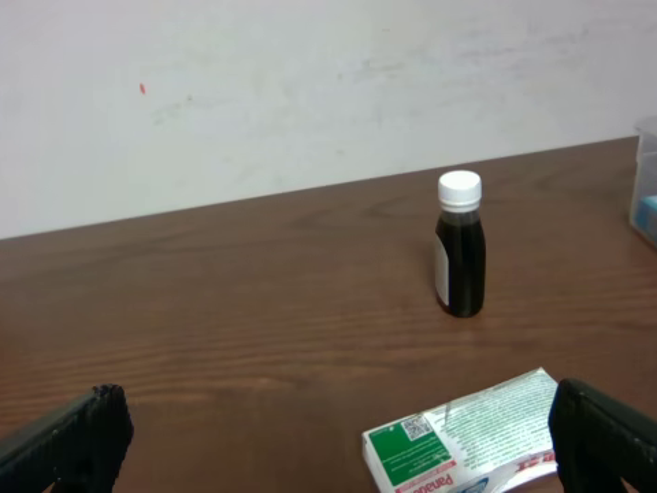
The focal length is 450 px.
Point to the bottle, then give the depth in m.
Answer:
(460, 247), 0.328 m

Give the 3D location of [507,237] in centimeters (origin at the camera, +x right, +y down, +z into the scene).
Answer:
(17.9, -0.9, 44.5)

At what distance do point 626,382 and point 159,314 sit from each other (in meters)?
0.382

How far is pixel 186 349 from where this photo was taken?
0.375 meters

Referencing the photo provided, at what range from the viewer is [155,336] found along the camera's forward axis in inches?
15.66

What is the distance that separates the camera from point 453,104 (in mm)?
567

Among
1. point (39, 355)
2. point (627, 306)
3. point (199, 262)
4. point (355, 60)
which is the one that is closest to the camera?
point (627, 306)

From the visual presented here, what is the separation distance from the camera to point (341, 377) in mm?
325

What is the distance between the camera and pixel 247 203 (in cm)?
61.3

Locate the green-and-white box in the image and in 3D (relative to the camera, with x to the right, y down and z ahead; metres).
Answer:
(470, 432), at (0.076, 0.099, 0.237)

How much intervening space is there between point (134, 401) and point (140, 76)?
387mm

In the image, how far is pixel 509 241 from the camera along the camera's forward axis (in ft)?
1.435

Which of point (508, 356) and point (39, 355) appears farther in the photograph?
point (39, 355)

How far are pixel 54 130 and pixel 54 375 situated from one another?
0.339 meters

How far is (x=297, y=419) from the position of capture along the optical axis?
0.981 feet

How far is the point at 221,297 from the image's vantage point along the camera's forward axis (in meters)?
0.432

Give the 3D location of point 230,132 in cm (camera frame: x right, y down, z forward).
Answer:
(-12.6, -14.7, 57.3)

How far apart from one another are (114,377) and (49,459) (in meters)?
0.325

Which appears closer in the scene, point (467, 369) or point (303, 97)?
point (467, 369)
